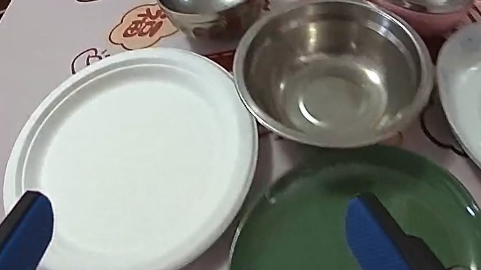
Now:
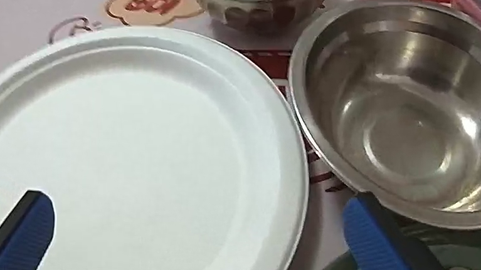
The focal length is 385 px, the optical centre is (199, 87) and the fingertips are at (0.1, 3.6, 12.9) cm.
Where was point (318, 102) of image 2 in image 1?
[256, 89]
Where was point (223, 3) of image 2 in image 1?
[189, 25]
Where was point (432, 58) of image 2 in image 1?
[339, 37]
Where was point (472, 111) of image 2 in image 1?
[375, 66]
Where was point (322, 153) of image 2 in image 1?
[263, 121]
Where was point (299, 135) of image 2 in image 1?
[248, 112]
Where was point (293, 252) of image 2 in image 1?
[251, 179]
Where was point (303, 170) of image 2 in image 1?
[253, 131]
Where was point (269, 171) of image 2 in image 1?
[232, 135]
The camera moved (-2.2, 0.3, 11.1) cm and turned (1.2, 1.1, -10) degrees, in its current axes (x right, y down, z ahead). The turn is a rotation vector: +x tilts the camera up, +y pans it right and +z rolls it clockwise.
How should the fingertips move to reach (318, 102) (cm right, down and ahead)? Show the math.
Same point in image 1: (256, 89)
Lens distortion: small
Corrected for the turn = (256, 89) rotated by (-1.2, -1.1, 10) degrees = (247, 106)
Shift in x = 247 - 318 = -71 px
Pixels from centre = 247 - 199 = 48 px
Depth = (focal length * move right - pixels from centre * move ahead) / shift = (385 * (-2.2) - 48 * 11.1) / (-71) = (-847 - 532.8) / (-71) = -1379.8 / (-71) = 19.4 cm
Right of the camera: about 6.2 cm
Down from the camera: about 0.8 cm
From the fingertips = (right, down, depth) - fingertips = (6.2, 0.8, 19.4) - (0.1, 3.6, 12.9) = (6.1, -2.8, 6.5) cm
Between the fingers? no
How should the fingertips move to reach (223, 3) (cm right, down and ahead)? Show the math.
Same point in image 1: (189, 25)
Lens distortion: small
Corrected for the turn = (189, 25) rotated by (-1.2, -1.1, 10) degrees = (192, 32)
Shift in x = 192 - 223 = -31 px
Pixels from centre = 192 - 199 = -7 px
Depth = (focal length * move right - pixels from centre * move ahead) / shift = (385 * (-2.2) - (-7) * 11.1) / (-31) = (-847 - (-77.7)) / (-31) = -769.3 / (-31) = 24.8 cm
Right of the camera = (x - centre x) * depth / focal length = (223 - 199) * 24.8 / 385 = 1.5 cm
Down from the camera = (y - centre y) * depth / focal length = (3 - 87) * 24.8 / 385 = -5.4 cm
From the fingertips = (right, down, depth) - fingertips = (1.5, -5.4, 24.8) - (0.1, 3.6, 12.9) = (1.4, -9.0, 11.9) cm
Between the fingers? no
